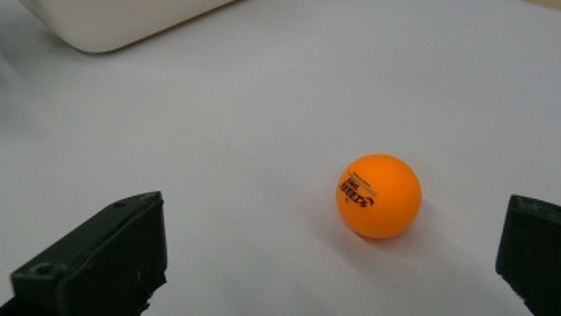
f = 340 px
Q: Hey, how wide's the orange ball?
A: 3.8 centimeters
